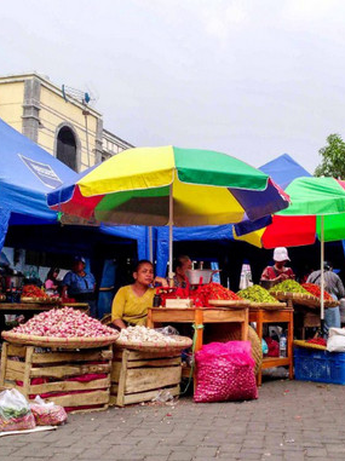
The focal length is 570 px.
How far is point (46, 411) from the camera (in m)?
4.820
